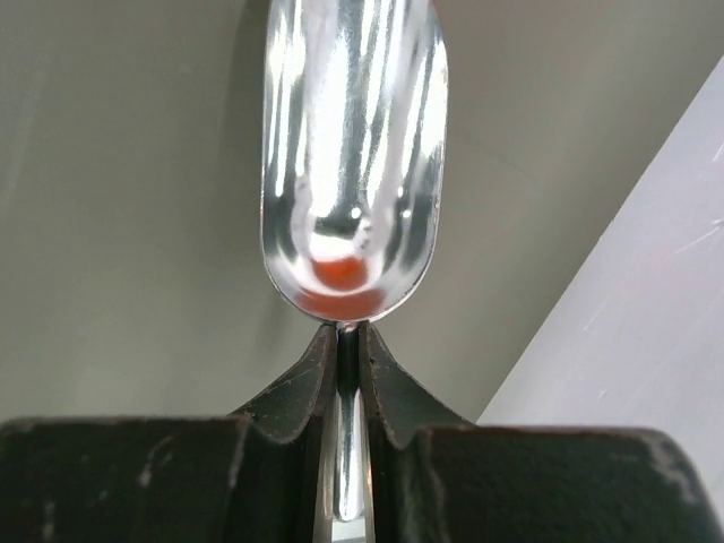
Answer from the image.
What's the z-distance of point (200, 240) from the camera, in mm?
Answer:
roughly 160 millimeters
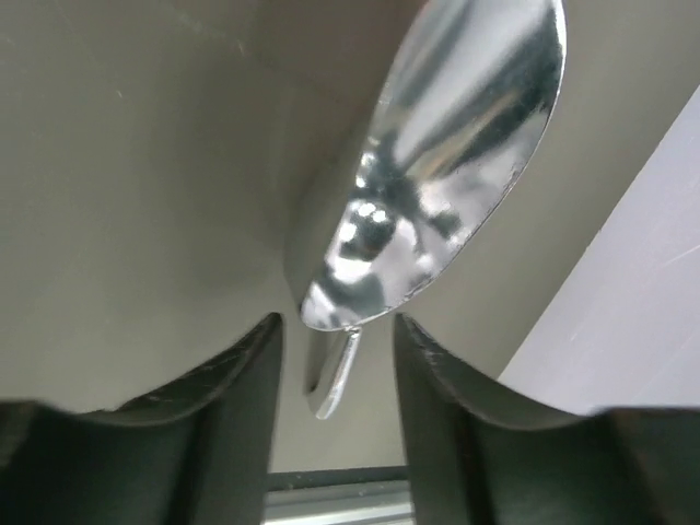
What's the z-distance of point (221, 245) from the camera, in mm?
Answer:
roughly 151 millimeters
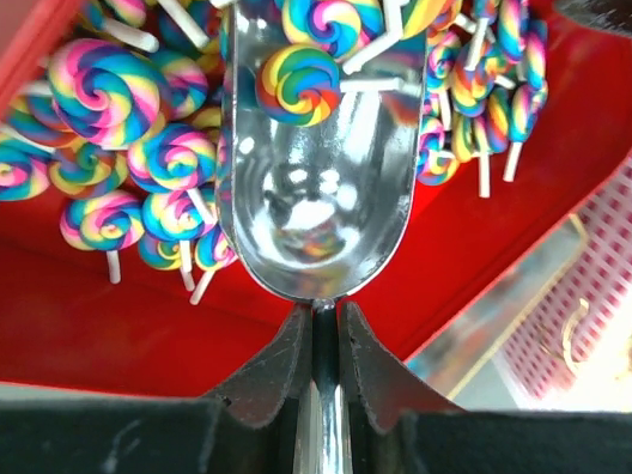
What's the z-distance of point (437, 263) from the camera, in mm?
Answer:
roughly 230 millimeters
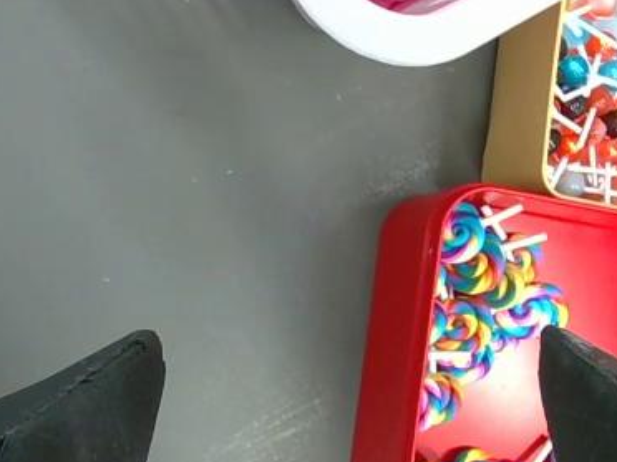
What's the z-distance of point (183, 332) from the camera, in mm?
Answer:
roughly 263 millimeters
